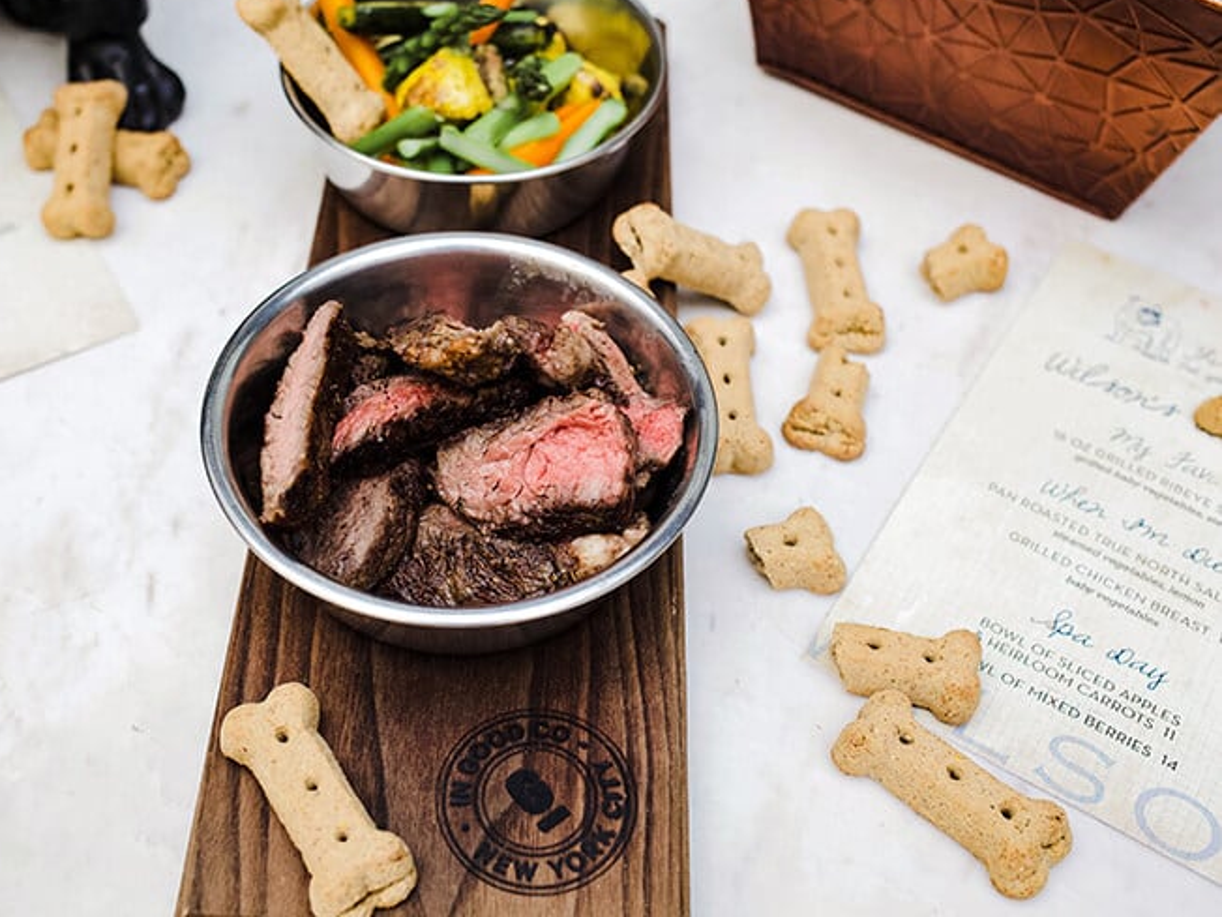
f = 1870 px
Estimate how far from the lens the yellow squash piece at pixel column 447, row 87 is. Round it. The depth of the yellow squash piece at pixel column 447, row 87 is 65 cm.
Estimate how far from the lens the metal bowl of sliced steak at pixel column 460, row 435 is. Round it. The depth of the metal bowl of sliced steak at pixel column 460, row 435 is 54 cm.
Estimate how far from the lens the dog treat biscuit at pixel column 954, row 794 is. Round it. The depth of the dog treat biscuit at pixel column 954, row 794 is 52 cm.
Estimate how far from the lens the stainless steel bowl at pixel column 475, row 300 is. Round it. The depth of the stainless steel bowl at pixel column 475, row 300 is 58 cm.
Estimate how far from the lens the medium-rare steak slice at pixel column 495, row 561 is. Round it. The depth of the medium-rare steak slice at pixel column 495, row 561 is 52 cm.
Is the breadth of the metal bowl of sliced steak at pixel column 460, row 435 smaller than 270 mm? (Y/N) Y
